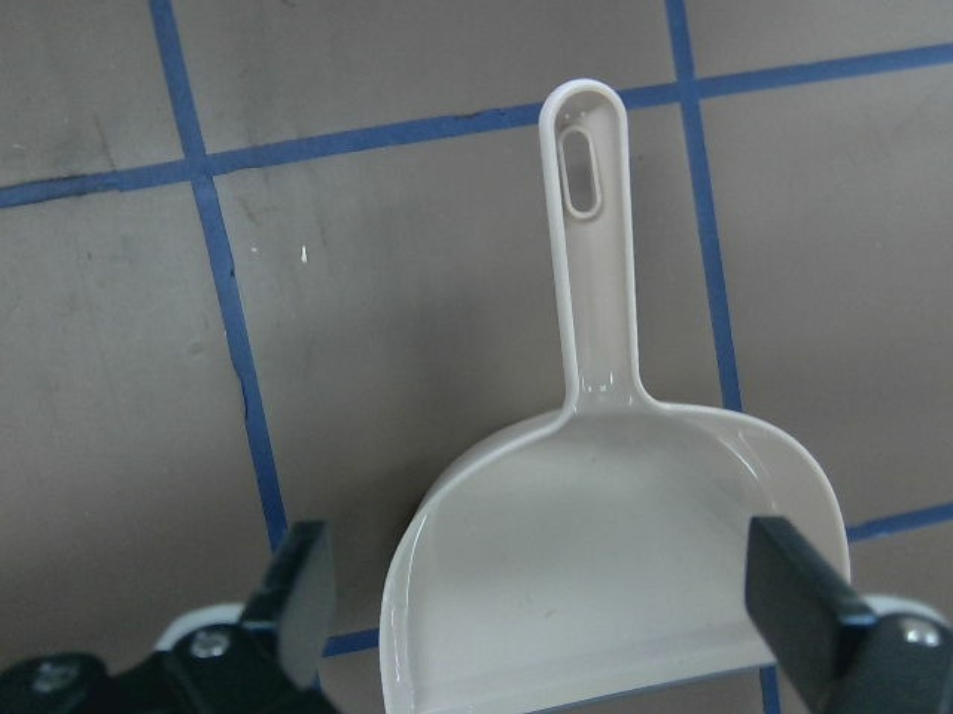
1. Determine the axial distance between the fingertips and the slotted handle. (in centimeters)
14.3
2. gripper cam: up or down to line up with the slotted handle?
up
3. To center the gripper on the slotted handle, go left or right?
right
